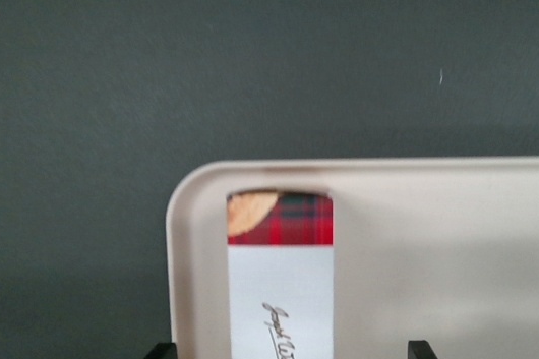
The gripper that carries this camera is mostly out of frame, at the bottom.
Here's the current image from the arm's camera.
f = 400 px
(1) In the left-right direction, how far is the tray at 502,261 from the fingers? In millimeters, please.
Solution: Right by 114 millimeters
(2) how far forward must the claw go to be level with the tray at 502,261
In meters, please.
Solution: Roughly 0.06 meters
